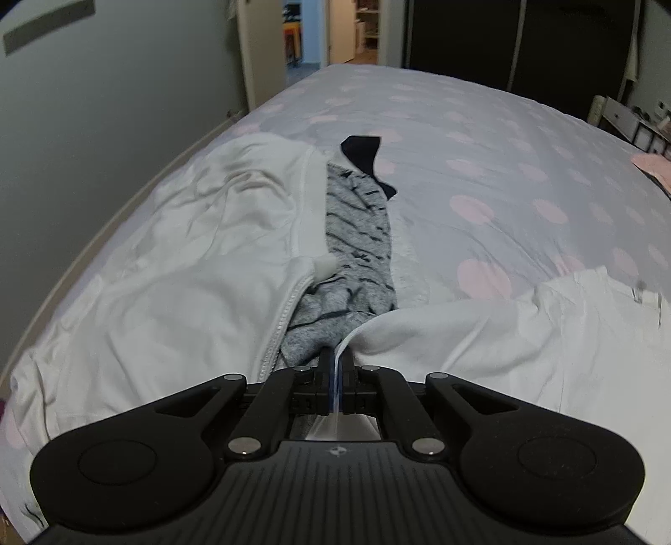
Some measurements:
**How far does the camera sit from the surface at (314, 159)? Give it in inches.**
It's 12.3 inches away.

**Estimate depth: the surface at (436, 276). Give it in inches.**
Depth: 14.6 inches.

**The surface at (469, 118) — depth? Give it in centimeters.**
I'd estimate 79.4 centimeters.

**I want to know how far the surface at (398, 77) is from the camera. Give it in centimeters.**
About 107.5 centimeters.

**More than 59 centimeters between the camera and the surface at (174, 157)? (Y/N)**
Y

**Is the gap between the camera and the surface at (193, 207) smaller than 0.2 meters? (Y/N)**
N

